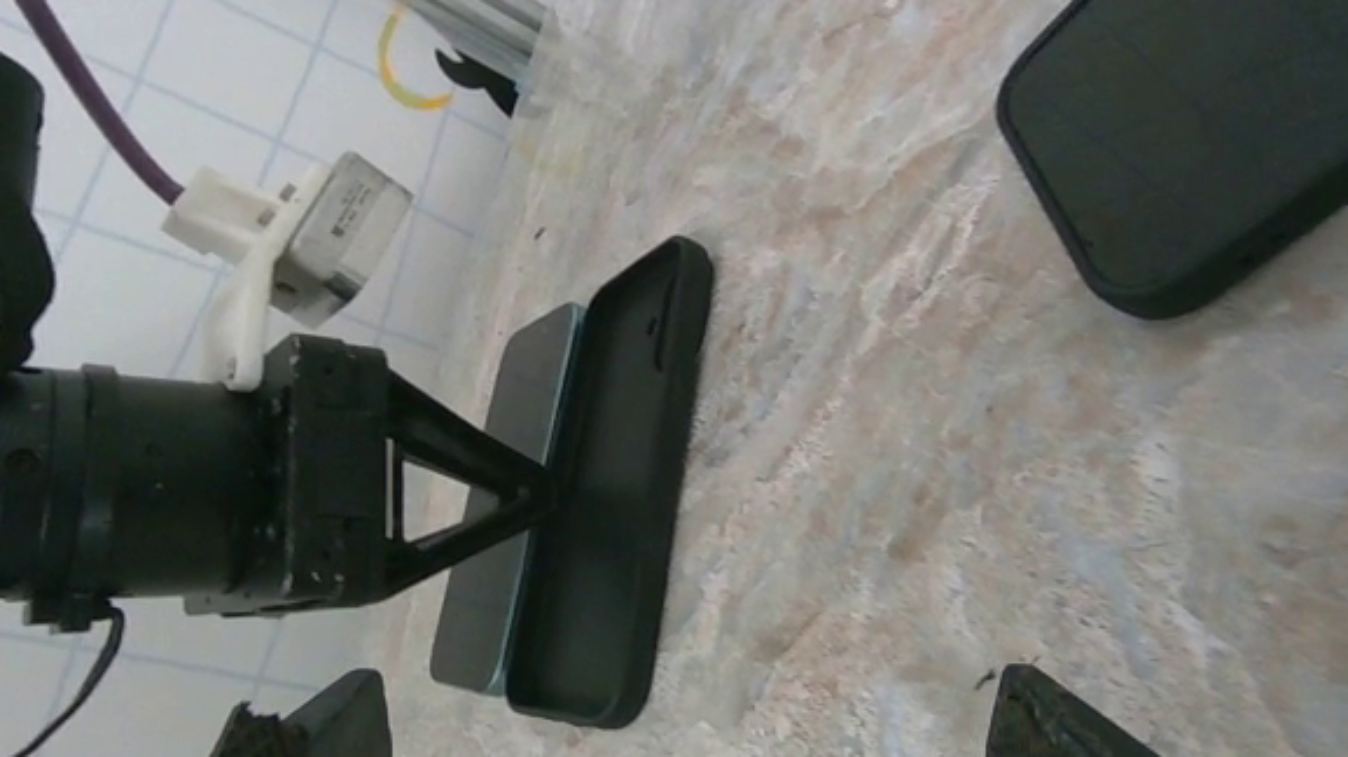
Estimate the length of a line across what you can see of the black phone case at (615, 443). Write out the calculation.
Real size: about 15.1 cm
Opposite edges: (572, 724), (645, 257)
Apparent size = sqrt((645 - 572)^2 + (724 - 257)^2) = 473 px
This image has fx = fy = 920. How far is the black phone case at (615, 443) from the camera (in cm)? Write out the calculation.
Distance = focal length * real size / apparent size = 920 * 15.1 / 473 = 29.4 cm
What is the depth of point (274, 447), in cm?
22.5
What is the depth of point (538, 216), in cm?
46.1
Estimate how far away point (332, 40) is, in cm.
59.5
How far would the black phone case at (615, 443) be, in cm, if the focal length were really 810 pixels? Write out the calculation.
Distance = focal length * real size / apparent size = 810 * 15.1 / 473 = 25.9 cm
